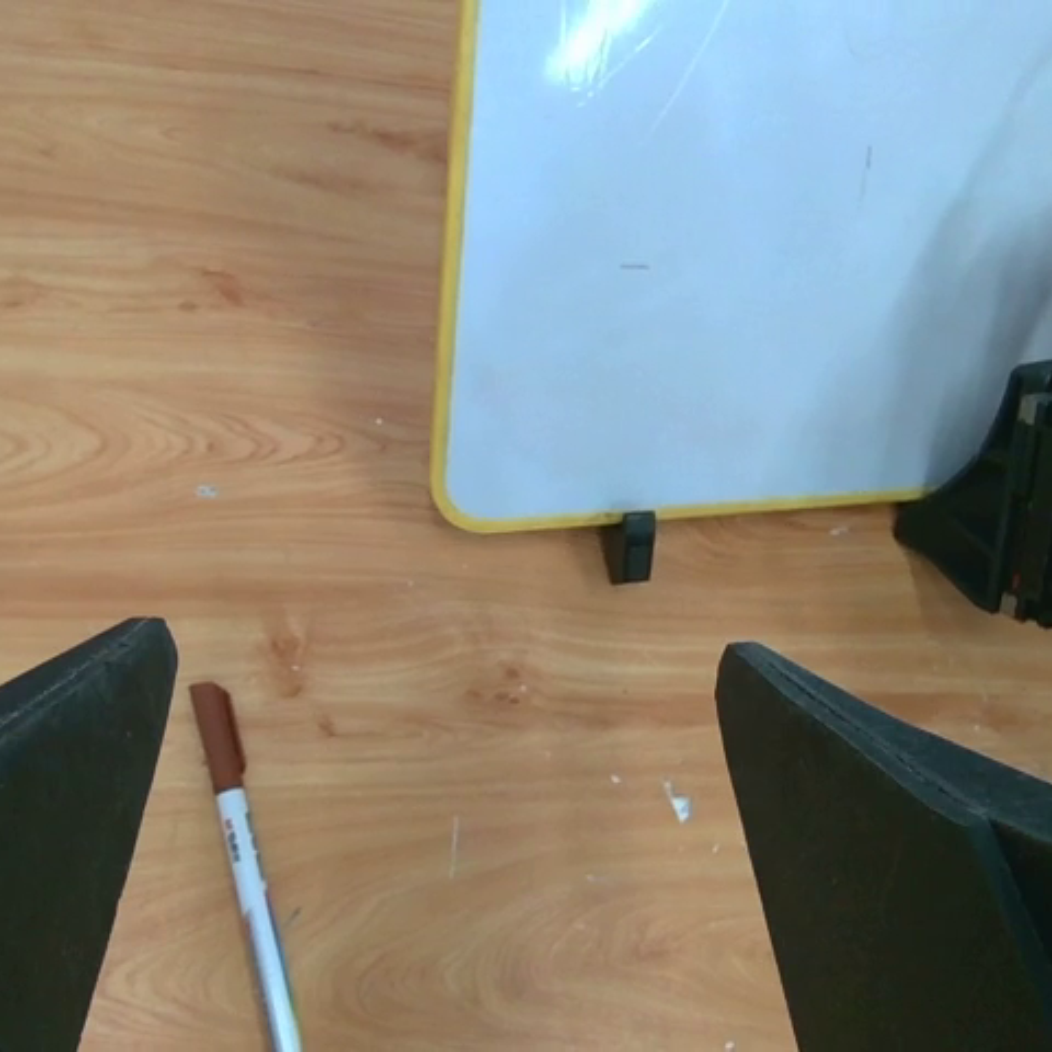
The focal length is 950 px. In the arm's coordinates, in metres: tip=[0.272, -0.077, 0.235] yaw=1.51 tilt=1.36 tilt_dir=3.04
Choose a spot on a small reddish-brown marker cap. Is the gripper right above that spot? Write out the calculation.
Small reddish-brown marker cap: pixel (213, 706)
Going straight down, the gripper lands at: (338, 863)
Error right in the picture ≈ -0.050 m
Error up in the picture ≈ 0.052 m
Picture right, in the arm's axes = (cos(yaw), sin(yaw)) = (cos(1.51), sin(1.51)) = (0.061, 0.998)
Picture up, in the arm's axes = (-sin(yaw), cos(yaw)) = (-0.998, 0.061)
Move = error right * picture right + error up * picture up = -0.050 * (0.061, 0.998) + 0.052 * (-0.998, 0.061) = (-0.055, -0.047) m
Goal = tip + move = (0.272, -0.077) + (-0.055, -0.047) = (0.217, -0.124) m
Distance to move = sqrt((-0.055)^2 + (-0.047)^2) = 0.072 m
Lined up (within 0.02 m)? 0.072 >= 0.02, so no
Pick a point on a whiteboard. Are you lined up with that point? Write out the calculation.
Whiteboard: pixel (781, 187)
Going straight down, the gripper lands at: (338, 863)
Error right in the picture ≈ 0.133 m
Error up in the picture ≈ 0.216 m
Picture right, in the arm's axes = (cos(yaw), sin(yaw)) = (cos(1.51), sin(1.51)) = (0.061, 0.998)
Picture up, in the arm's axes = (-sin(yaw), cos(yaw)) = (-0.998, 0.061)
Move = error right * picture right + error up * picture up = 0.133 * (0.061, 0.998) + 0.216 * (-0.998, 0.061) = (-0.207, 0.146) m
Goal = tip + move = (0.272, -0.077) + (-0.207, 0.146) = (0.065, 0.069) m
Distance to move = sqrt((-0.207)^2 + 0.146^2) = 0.253 m
Lined up (within 0.02 m)? 0.253 >= 0.02, so no
